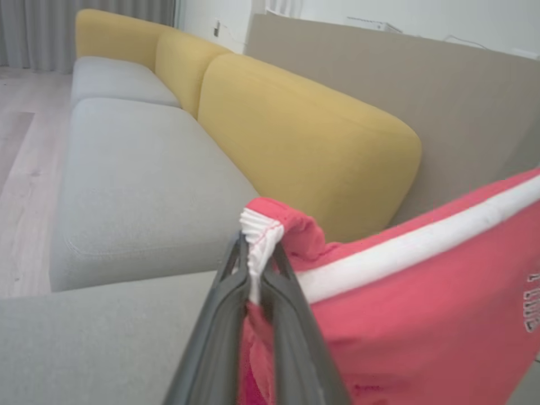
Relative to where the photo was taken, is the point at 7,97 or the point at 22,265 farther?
the point at 7,97

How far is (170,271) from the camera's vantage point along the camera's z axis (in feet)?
1.947

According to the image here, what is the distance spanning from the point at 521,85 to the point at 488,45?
408 millimetres

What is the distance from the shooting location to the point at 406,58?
875mm

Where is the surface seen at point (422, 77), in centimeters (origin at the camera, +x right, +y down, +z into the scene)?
(44.6, -36.7, 83.5)

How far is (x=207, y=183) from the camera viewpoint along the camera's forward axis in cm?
82.2

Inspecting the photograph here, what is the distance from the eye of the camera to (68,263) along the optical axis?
20.17 inches

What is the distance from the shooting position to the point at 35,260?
0.822 meters

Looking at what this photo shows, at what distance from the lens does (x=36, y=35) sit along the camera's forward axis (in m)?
2.572

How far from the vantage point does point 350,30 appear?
1.048m

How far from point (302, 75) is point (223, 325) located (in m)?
1.380

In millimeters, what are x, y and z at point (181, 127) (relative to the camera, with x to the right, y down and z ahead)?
(-387, -327, 1202)

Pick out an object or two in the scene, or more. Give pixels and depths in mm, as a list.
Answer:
- yellow back cushions [304, 130]: 795 mm

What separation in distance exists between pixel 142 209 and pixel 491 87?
89.6 centimetres

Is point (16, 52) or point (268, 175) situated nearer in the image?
point (268, 175)

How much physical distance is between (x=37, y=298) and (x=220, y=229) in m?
0.384

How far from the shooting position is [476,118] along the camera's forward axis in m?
0.723

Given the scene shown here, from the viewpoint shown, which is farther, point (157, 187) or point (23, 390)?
point (157, 187)
